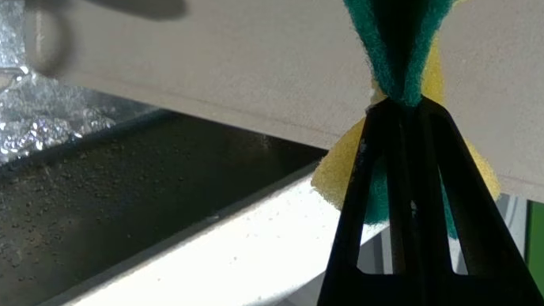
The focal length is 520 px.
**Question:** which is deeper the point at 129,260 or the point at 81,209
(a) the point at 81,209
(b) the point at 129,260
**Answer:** a

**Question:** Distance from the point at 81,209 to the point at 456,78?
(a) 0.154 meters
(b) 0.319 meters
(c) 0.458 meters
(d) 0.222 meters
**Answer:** b

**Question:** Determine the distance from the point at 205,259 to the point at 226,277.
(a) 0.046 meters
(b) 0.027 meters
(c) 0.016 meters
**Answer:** b

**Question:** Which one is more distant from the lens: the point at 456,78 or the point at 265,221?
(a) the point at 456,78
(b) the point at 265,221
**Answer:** b

